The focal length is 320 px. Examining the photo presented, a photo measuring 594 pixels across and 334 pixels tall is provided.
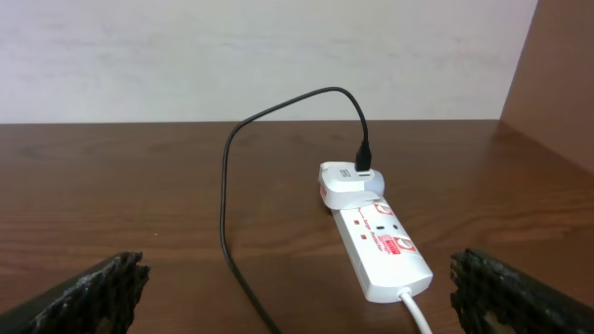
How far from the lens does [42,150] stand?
48.4cm

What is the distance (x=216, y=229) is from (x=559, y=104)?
611mm

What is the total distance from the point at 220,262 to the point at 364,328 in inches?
5.68

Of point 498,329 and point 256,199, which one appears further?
point 256,199

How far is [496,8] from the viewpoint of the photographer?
0.58 metres

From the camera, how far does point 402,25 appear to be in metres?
0.57

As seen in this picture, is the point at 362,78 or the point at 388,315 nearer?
the point at 388,315

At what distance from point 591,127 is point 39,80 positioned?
0.91 metres

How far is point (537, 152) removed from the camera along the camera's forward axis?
0.54m

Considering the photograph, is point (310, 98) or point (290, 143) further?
point (310, 98)

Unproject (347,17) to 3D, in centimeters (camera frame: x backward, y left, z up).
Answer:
(-55.0, -8.8, 26.1)

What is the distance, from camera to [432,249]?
13.22 inches

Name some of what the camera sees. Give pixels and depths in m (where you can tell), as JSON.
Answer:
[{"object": "charger cable", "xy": [223, 195]}, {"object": "socket", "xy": [383, 239], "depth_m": 0.308}, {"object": "brown wall panel", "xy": [569, 89], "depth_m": 0.539}]

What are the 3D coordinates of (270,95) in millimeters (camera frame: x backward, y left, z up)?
(-599, 50, 136)

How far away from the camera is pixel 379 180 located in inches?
13.76

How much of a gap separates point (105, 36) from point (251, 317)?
501mm

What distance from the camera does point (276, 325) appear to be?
0.25 metres

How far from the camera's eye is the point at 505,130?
2.019 feet
